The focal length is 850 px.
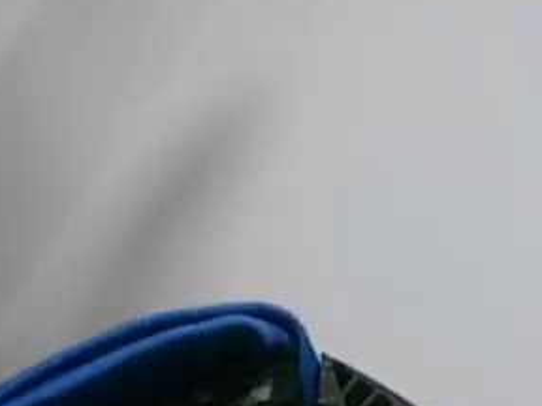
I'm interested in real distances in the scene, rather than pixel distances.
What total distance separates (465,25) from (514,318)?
0.899 feet

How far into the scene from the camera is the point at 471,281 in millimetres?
583

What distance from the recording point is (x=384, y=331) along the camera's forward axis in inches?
24.12

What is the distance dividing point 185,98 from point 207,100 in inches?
1.62

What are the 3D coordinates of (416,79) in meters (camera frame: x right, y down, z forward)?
(0.122, -0.104, 0.713)

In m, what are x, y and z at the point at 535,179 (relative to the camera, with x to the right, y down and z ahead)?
(0.184, -0.017, 0.584)

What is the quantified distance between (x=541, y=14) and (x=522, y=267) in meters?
0.22

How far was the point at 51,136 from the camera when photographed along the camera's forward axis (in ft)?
3.60

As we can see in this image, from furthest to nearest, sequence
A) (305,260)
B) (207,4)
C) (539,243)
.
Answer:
(207,4) > (305,260) > (539,243)

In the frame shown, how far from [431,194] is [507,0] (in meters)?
0.18

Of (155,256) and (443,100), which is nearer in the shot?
(443,100)

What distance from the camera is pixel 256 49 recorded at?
0.89 m

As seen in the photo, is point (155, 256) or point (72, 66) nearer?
point (155, 256)

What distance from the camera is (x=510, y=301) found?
553 millimetres

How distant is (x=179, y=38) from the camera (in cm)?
100.0

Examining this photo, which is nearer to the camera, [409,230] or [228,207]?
[409,230]

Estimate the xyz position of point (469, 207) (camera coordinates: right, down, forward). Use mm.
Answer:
(144, 3, 612)

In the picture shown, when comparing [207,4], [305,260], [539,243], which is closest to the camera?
[539,243]

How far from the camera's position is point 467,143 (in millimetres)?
642

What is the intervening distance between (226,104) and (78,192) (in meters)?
0.23

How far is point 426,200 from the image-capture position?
644 mm

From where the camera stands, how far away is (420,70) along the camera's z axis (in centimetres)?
71.5

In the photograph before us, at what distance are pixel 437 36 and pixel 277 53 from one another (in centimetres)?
19.8
